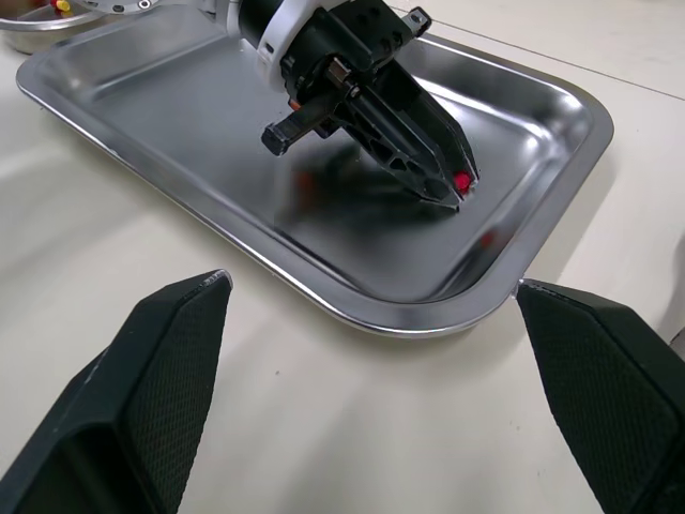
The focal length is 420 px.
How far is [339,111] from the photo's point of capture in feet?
0.677

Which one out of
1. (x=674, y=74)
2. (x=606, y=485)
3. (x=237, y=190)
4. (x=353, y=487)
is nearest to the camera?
(x=606, y=485)

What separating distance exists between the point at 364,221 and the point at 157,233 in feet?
0.320

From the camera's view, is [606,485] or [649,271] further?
[649,271]

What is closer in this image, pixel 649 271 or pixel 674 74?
pixel 649 271

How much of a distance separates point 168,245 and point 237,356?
0.222ft

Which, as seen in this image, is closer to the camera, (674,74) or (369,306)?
(369,306)

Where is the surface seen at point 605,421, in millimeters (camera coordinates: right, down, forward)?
(46, 27, 71)

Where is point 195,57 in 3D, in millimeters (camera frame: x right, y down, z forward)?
(-108, -152, 308)

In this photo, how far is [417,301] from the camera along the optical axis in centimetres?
17.2

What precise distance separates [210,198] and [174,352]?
12.5 centimetres

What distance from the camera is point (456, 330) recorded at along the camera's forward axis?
146 millimetres

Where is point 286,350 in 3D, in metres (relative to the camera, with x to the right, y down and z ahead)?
(-0.020, 0.033, 0.157)

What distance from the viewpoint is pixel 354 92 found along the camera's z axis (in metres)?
0.193

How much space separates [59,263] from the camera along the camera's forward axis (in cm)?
18.4

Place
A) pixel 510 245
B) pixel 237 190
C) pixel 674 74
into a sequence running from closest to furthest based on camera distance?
pixel 510 245
pixel 237 190
pixel 674 74

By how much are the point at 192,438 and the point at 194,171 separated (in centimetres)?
17.5

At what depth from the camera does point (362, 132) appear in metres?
0.207

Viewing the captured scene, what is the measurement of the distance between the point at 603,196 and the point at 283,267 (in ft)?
0.564

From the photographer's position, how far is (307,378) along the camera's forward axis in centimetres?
15.1

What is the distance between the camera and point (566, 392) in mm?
82

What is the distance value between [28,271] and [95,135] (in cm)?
7.6

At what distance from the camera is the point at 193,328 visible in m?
0.079
